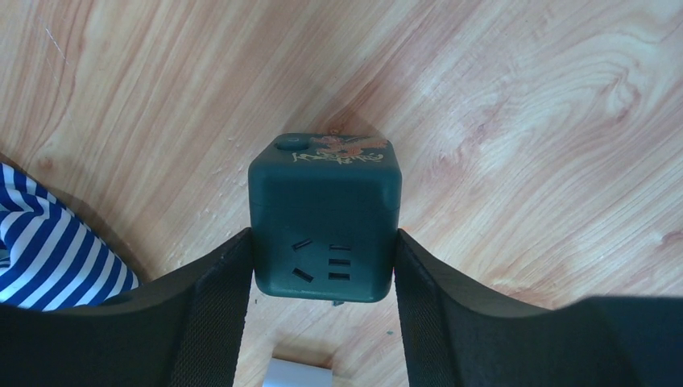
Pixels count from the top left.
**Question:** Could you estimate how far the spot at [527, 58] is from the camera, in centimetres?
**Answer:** About 15.4 centimetres from the camera.

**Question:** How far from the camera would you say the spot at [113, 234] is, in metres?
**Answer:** I'd estimate 0.202 metres.

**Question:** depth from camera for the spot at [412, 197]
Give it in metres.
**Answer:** Roughly 0.182 metres from the viewpoint.

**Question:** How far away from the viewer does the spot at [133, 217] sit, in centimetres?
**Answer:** Estimated at 19.7 centimetres.

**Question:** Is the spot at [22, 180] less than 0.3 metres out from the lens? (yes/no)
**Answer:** yes

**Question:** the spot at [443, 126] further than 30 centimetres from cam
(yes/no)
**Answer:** no

